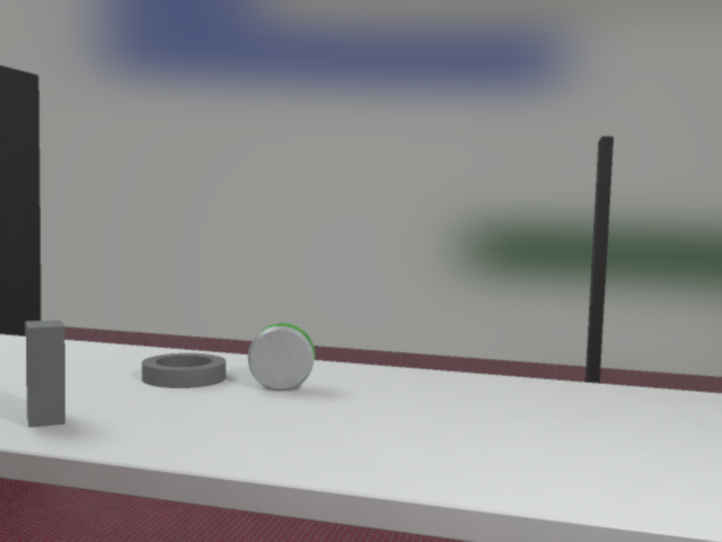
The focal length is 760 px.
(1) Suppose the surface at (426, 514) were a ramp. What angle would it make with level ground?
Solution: 90 deg
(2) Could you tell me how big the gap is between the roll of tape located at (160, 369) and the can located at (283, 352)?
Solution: 4.5 cm
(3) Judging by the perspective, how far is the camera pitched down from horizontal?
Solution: 5 deg
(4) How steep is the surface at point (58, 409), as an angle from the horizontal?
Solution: 90 deg
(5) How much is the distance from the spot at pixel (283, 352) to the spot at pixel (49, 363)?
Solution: 28.7 cm
